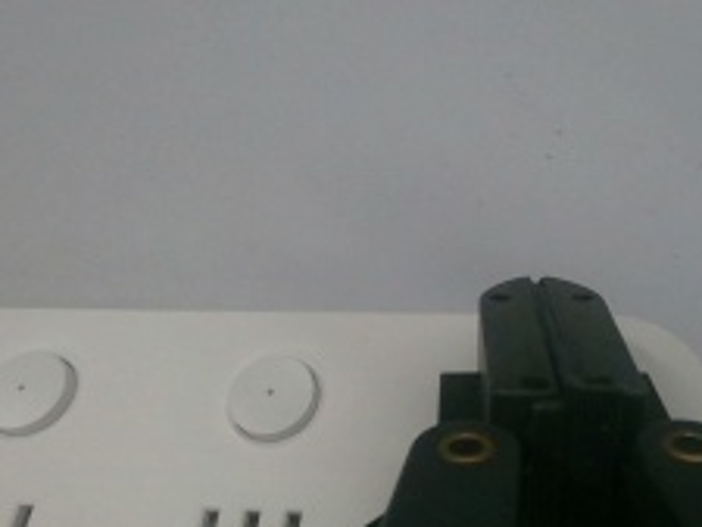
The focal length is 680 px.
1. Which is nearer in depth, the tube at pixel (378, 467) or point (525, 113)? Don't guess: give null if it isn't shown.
null
2. I want to know how far the strip at pixel (82, 450) is from the camera. Report lengths in meters. Round it. Digits only. Don't guess: give null if it isn't shown.
0.11
